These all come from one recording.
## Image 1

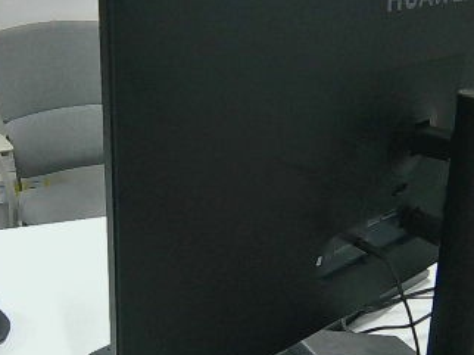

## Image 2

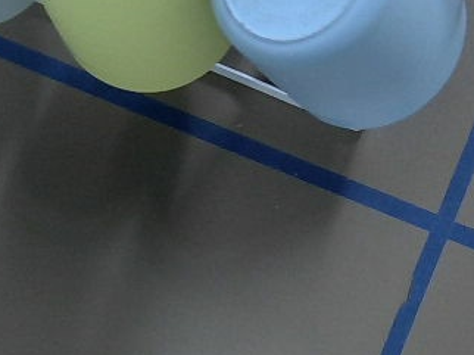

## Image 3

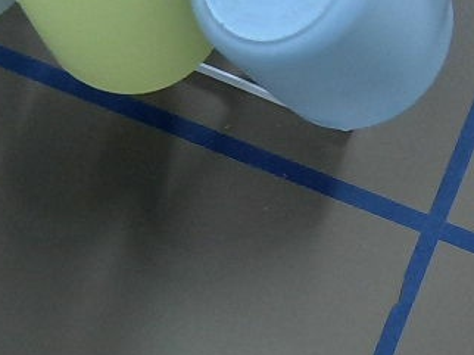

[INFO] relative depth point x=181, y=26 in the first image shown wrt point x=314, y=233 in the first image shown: -0.135 meters
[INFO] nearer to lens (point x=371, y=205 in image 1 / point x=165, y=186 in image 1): point x=165, y=186 in image 1
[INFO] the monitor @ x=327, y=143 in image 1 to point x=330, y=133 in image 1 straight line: 0.007 meters
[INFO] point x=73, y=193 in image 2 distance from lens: 0.345 meters
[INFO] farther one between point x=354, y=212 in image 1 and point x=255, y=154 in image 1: point x=354, y=212 in image 1
